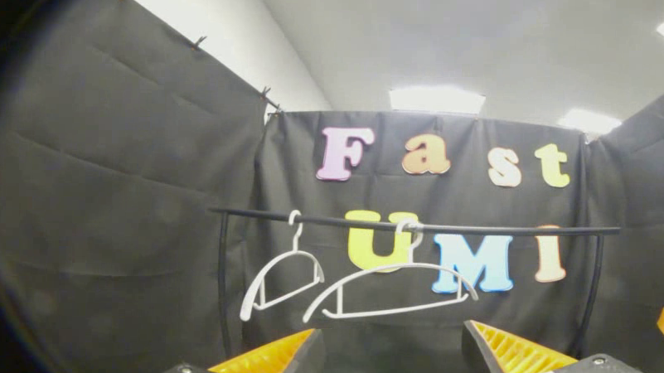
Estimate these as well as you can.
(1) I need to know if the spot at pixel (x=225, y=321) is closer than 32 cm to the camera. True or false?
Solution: false
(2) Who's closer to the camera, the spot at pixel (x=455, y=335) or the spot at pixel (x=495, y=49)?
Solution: Of the spot at pixel (x=455, y=335) and the spot at pixel (x=495, y=49), nearest the camera position is the spot at pixel (x=455, y=335).
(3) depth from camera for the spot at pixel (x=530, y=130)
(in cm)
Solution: The camera is separated from the spot at pixel (x=530, y=130) by 99.9 cm.
